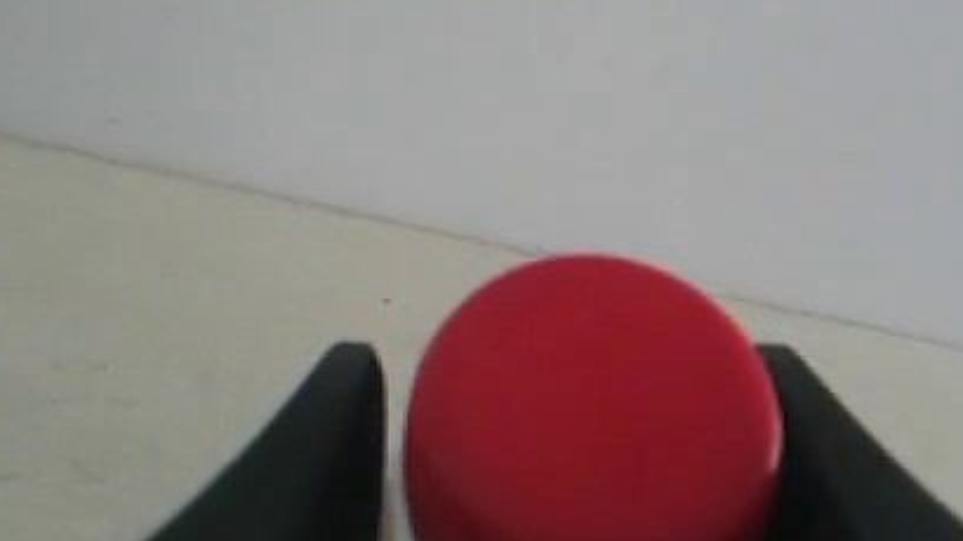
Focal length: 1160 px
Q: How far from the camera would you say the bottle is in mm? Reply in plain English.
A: 88mm from the camera.
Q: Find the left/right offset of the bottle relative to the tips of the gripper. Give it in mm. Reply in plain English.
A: 1mm right, more or less.
